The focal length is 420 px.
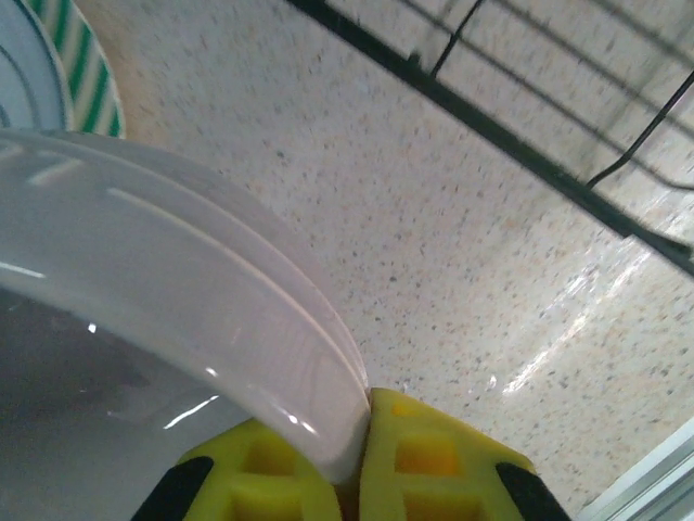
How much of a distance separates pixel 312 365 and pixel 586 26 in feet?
0.85

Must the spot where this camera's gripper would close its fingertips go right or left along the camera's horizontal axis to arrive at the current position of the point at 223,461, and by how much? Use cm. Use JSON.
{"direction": "left", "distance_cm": 2.0}

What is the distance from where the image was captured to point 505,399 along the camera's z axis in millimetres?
268

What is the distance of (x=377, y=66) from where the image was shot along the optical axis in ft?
0.82

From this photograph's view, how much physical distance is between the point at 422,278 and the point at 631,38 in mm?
175

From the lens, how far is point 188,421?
0.394 ft

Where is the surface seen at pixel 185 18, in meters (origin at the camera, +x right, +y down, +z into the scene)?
(-0.100, -0.150, 0.260)

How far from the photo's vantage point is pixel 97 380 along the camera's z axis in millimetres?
119

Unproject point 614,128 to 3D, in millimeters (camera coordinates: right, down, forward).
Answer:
(151, -74, 236)

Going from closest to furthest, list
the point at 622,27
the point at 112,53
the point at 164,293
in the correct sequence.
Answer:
the point at 164,293, the point at 622,27, the point at 112,53

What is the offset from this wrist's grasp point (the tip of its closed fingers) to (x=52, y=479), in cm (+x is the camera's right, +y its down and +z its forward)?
(-8.2, 2.6, 2.1)

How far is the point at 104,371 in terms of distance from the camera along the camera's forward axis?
0.12 m

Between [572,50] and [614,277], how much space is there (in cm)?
13.2

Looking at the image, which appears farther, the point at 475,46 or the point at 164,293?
the point at 475,46

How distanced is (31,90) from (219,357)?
29.0cm

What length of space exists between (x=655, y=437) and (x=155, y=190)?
317 millimetres

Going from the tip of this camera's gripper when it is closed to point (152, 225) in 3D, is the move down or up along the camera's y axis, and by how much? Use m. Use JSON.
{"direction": "up", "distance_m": 0.039}

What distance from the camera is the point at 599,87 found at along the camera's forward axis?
9.22 inches

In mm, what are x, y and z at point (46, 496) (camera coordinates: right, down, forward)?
(-81, 64, 113)

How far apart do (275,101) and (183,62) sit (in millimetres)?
65

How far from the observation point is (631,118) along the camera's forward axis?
23.4 cm

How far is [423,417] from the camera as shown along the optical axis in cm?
7.7

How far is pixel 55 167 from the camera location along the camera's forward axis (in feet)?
0.20

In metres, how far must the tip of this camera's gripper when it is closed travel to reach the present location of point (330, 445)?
0.03

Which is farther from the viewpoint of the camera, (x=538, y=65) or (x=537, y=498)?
(x=538, y=65)

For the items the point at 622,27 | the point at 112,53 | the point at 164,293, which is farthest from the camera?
the point at 112,53

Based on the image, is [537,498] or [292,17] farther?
[292,17]
